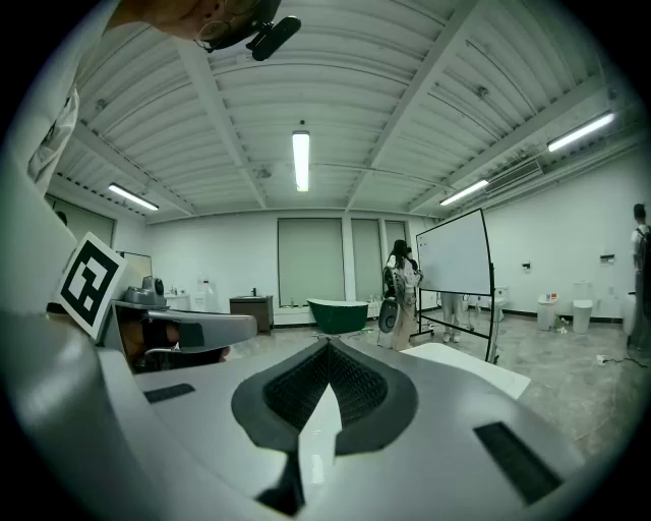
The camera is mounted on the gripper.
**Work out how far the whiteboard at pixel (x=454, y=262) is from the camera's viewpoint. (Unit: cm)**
Around 202.8 centimeters

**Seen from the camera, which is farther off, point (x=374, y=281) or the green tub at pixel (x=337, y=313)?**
Point (x=374, y=281)

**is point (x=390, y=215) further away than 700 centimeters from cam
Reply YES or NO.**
NO

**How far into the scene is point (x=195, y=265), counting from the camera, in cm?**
Around 388.5 centimeters

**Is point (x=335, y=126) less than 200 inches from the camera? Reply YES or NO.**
YES

